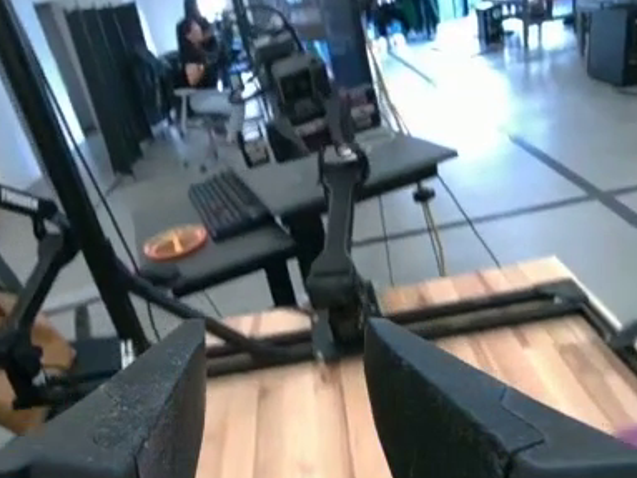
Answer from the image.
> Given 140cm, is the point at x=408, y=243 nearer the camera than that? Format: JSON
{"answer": false}
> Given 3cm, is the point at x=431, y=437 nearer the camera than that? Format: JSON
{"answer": false}
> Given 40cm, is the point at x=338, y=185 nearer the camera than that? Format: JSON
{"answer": false}
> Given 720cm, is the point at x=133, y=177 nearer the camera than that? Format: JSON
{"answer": true}
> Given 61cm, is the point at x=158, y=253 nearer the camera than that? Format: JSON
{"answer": false}
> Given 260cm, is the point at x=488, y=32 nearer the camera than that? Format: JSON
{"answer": false}
